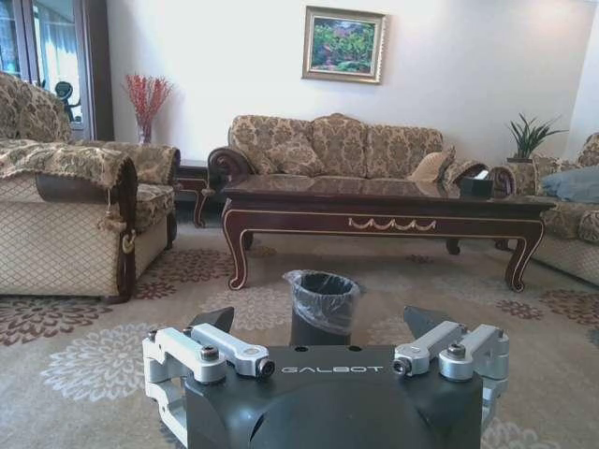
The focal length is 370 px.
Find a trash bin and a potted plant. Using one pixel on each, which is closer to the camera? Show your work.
Trash bin: pixel (323, 296), depth ≈ 118.6 cm
Potted plant: pixel (529, 135), depth ≈ 371.4 cm
Comparison: 118.6 < 371.4
Closer to the camera: trash bin
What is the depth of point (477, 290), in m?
2.031
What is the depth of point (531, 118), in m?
3.943
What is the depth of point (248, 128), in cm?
337.7
